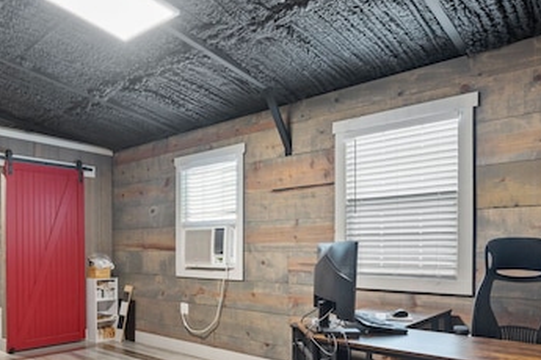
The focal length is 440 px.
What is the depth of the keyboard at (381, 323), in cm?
223.0
